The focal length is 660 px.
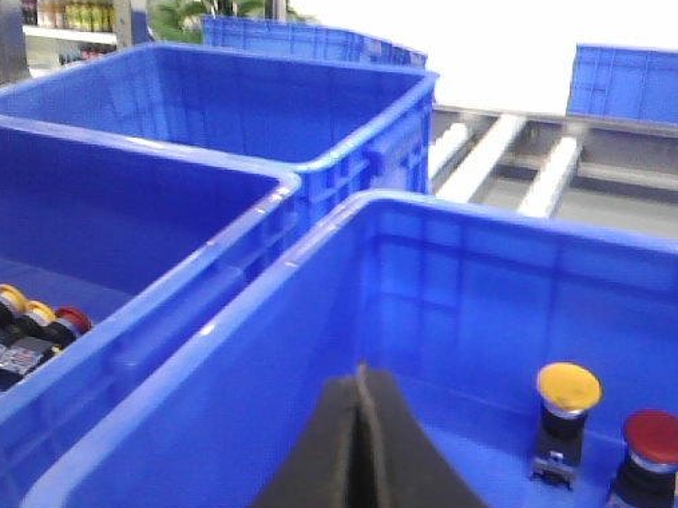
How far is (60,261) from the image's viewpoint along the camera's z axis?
2.178 feet

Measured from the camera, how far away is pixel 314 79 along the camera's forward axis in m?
0.811

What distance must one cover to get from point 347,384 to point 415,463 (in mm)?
29

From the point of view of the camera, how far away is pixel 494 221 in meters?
0.435

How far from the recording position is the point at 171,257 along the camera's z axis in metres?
0.588

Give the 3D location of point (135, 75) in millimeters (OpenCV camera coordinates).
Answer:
(-270, -237, 877)

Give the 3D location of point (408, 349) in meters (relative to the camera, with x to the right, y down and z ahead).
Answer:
(0.055, 0.075, 0.519)

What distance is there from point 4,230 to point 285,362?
43.3cm

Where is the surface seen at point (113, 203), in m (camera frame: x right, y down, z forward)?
(-0.201, -0.045, 0.590)

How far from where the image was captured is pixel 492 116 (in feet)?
3.566

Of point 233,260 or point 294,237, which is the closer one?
point 233,260

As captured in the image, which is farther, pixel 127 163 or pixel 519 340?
pixel 127 163

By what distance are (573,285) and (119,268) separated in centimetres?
41.0

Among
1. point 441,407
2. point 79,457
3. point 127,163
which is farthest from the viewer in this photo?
point 127,163

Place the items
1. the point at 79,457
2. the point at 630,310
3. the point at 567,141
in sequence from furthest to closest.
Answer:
the point at 567,141, the point at 630,310, the point at 79,457

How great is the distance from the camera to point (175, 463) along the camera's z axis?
1.007 feet

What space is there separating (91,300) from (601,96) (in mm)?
1111

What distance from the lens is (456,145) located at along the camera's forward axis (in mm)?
1044

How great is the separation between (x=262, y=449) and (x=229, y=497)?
1.40 inches

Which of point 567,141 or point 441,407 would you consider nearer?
point 441,407

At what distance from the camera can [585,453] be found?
18.32 inches

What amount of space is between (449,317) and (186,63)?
579mm

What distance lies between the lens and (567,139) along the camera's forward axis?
1.044 metres
